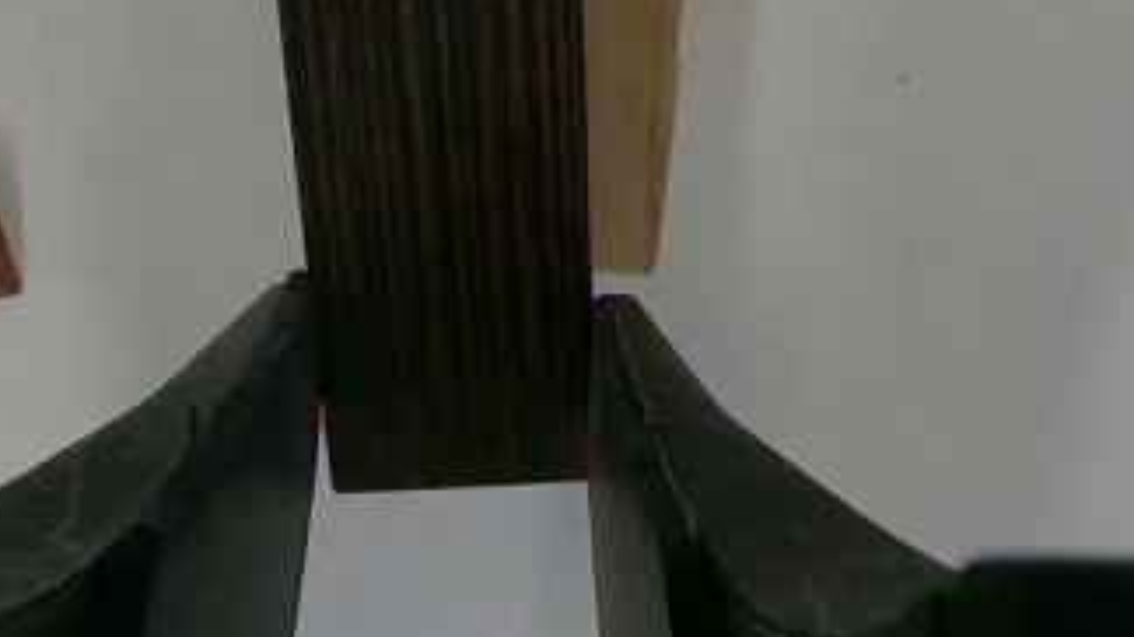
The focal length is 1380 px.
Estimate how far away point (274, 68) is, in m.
0.242
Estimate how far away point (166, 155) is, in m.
0.248
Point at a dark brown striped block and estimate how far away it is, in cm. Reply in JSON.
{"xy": [432, 22], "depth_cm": 13.1}
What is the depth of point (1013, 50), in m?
0.237
